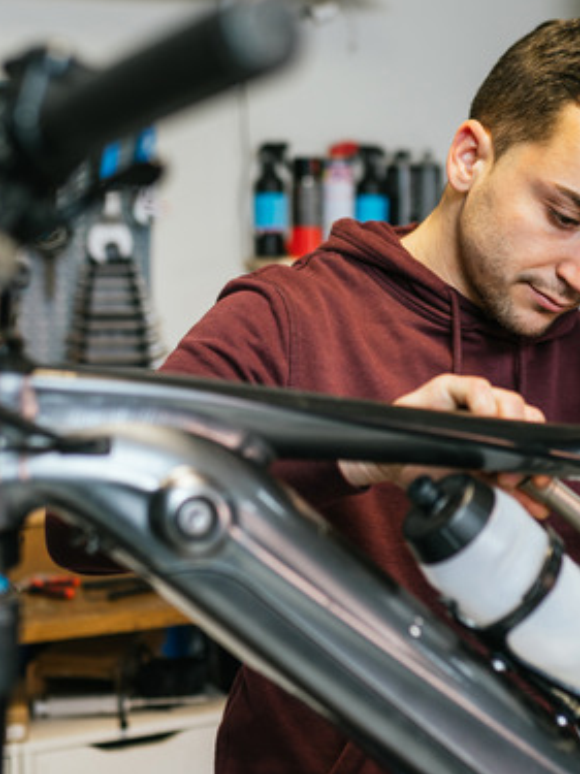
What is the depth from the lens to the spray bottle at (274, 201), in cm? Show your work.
Opposite edges: (272, 141), (271, 262)
Physical size across the view ≈ 28.2 cm
Size in pixels = √((272 − 271)² + (262 − 141)²) = 121 px
Focal length ≈ 1310 px
Depth = focal length × physical size / size in pixels = 1310 × 28.2 / 121 = 305.3 cm
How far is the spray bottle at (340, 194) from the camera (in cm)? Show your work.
Opposite edges: (332, 145), (329, 235)
Physical size across the view ≈ 21.2 cm
Size in pixels = √((332 − 329)² + (235 − 145)²) = 90 px
Depth = focal length × physical size / size in pixels = 1310 × 21.2 / 90 = 308.6 cm
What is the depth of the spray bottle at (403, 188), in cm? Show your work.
Opposite edges: (403, 149), (403, 226)
Physical size across the view ≈ 18.3 cm
Size in pixels = 226 − 149 = 77 px
Depth = focal length × physical size / size in pixels = 1310 × 18.3 / 77 = 311.3 cm
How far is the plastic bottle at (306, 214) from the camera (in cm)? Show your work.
Opposite edges: (308, 156), (304, 255)
Physical size across the view ≈ 23.3 cm
Size in pixels = √((308 − 304)² + (255 − 156)²) = 99 px
Depth = focal length × physical size / size in pixels = 1310 × 23.3 / 99 = 308.3 cm
